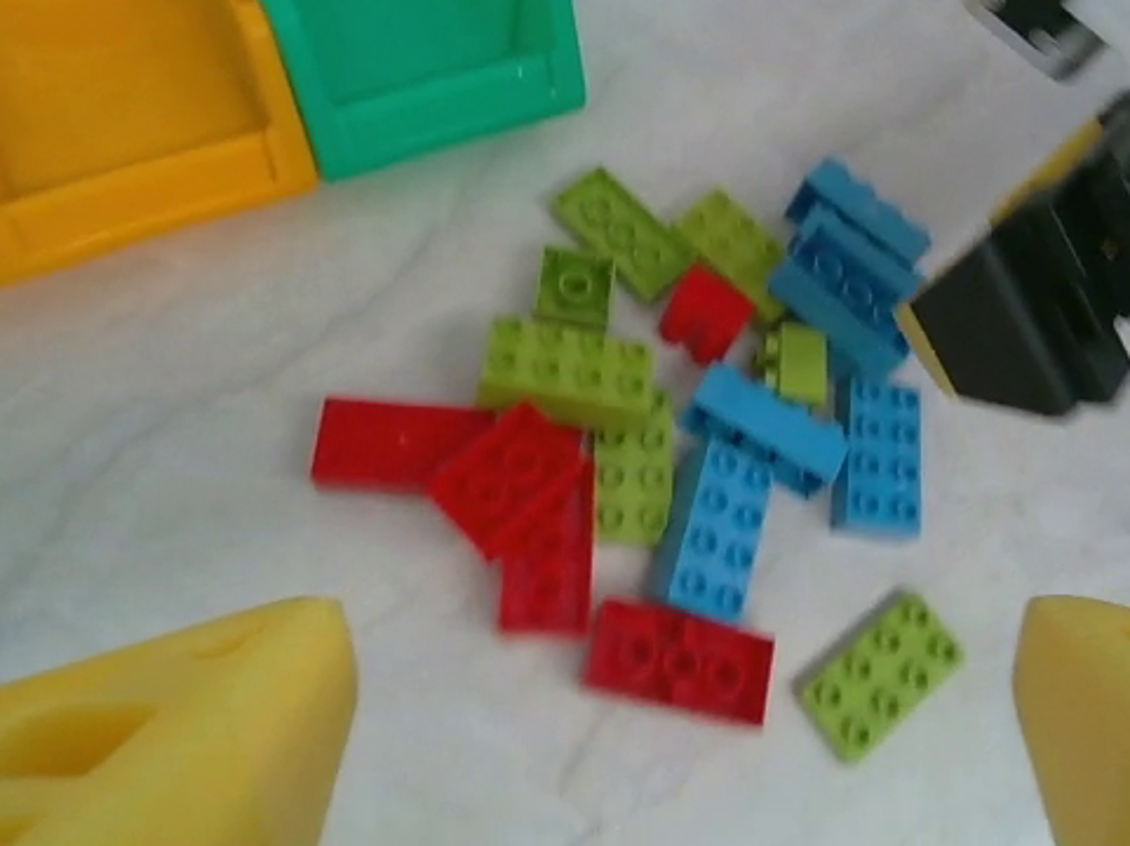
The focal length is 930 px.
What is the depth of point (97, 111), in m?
0.394
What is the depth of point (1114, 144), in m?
0.252
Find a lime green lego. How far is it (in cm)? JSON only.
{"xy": [903, 656], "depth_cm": 35.2}
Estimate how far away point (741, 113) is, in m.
0.472
